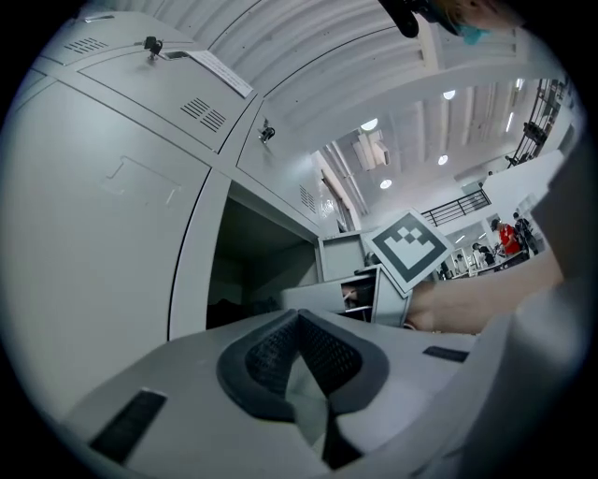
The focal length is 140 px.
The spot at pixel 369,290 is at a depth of 129mm.
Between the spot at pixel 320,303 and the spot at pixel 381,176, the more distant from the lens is the spot at pixel 381,176.
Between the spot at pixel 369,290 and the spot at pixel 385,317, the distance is 32mm.
